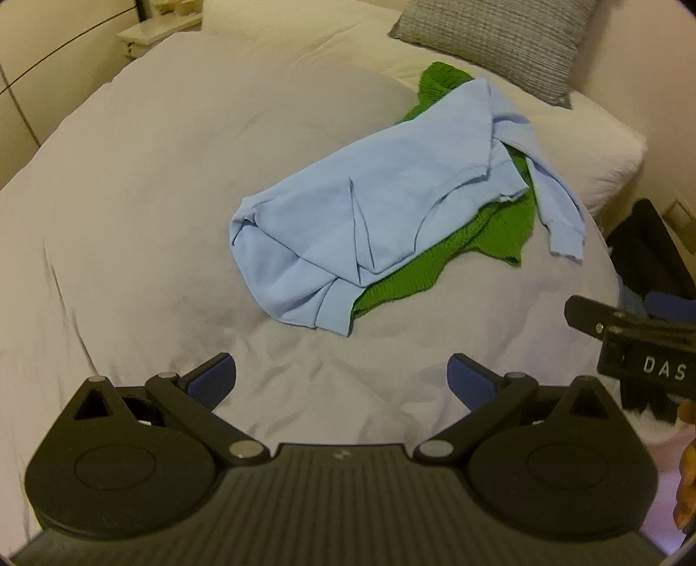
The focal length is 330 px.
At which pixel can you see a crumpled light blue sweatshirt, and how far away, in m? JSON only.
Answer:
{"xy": [373, 209], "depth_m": 0.459}

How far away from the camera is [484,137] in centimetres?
44.7

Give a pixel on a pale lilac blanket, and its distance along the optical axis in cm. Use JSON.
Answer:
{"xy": [130, 217], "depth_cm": 44.4}

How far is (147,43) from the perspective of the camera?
0.865m

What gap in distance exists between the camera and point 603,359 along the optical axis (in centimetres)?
10.5

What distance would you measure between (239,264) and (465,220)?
1.044 ft

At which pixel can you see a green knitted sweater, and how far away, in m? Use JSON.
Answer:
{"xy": [491, 235], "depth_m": 0.426}

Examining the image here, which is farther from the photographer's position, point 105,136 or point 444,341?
point 105,136

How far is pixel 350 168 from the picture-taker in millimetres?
475

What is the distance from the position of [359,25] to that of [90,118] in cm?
75.1

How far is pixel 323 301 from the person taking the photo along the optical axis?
1.467ft

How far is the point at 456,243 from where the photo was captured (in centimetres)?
40.8

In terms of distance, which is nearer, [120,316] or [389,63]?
[120,316]

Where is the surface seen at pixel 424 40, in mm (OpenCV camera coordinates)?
(168, -516, 533)

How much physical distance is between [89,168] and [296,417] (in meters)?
0.655

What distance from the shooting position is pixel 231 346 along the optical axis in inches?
16.68

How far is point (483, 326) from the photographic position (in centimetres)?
39.0

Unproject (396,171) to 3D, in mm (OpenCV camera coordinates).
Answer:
(77, -169, 468)

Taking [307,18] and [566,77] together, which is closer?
[566,77]

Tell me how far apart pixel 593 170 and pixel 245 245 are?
25.95 inches
